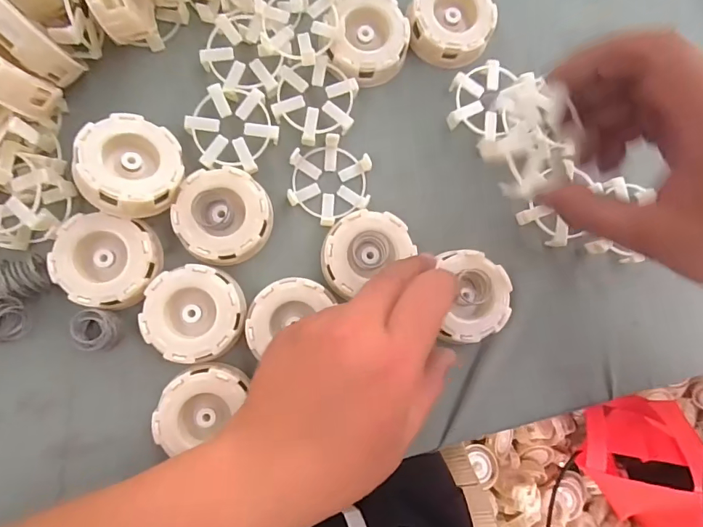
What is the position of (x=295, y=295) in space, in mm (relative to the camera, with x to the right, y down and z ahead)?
(-36, 20, 273)

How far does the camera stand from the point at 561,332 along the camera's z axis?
0.31 meters

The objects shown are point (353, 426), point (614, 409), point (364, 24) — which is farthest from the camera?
point (614, 409)

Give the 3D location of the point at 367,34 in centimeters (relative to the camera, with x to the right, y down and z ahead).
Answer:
(1.1, -15.9, 29.8)

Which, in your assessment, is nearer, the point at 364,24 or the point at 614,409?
the point at 364,24

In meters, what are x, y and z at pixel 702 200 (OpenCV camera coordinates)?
(0.148, -0.027, 0.185)

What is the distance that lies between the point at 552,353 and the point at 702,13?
293 millimetres

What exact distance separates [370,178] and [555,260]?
147mm

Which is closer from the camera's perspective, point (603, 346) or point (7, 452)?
point (7, 452)

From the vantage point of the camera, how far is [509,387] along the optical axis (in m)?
0.31

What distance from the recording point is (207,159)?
278 millimetres

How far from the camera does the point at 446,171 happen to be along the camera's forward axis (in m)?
0.31

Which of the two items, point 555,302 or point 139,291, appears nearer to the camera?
point 139,291

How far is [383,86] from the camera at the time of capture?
0.31m

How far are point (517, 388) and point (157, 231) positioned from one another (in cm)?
27.3

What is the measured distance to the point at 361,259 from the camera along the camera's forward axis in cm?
28.5

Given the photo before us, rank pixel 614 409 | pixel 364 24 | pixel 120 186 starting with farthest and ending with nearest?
pixel 614 409
pixel 364 24
pixel 120 186

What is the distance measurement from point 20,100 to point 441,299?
25.3 centimetres

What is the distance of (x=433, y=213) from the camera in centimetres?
30.9

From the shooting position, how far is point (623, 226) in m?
0.21

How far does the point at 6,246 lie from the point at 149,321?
101 mm

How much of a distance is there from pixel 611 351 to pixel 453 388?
0.12 meters

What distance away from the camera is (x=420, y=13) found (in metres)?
0.30
